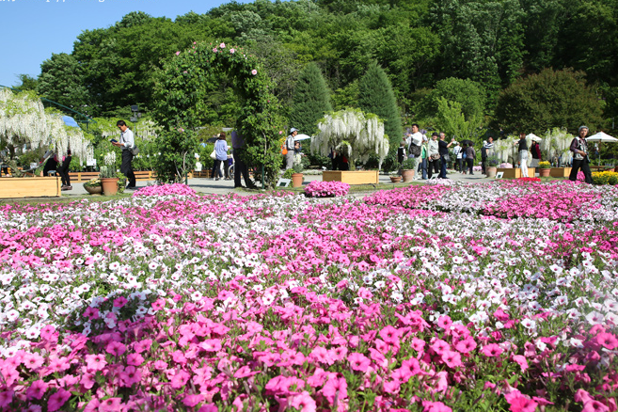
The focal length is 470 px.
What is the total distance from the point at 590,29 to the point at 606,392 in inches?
2454

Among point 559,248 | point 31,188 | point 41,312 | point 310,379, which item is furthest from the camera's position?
point 31,188

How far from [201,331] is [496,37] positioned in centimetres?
6630

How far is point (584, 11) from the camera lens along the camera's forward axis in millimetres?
52506

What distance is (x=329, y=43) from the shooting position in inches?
2162

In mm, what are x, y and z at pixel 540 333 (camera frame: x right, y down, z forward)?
(1143, 629, 2336)

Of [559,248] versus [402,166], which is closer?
[559,248]

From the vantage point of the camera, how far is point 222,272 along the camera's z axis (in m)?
3.34

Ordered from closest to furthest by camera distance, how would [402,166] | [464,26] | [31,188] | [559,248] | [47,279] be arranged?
[47,279]
[559,248]
[31,188]
[402,166]
[464,26]

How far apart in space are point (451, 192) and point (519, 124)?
3453cm

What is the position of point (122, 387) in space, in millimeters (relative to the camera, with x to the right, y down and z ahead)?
(-841, 817, 2145)

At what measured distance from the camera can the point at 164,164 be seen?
12.2 meters

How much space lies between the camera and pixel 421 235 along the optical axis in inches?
189

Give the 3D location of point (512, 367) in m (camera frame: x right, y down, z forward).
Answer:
(0.92, 0.73, 2.14)

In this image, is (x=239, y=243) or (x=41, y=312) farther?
(x=239, y=243)

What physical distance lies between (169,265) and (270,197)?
19.0 feet

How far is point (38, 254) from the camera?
4.42 metres

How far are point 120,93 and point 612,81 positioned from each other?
54.8 m

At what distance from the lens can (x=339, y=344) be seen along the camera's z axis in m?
2.28

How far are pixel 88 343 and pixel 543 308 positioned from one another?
2.46 meters

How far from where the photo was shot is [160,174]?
1229 centimetres

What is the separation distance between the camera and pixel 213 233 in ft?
16.8
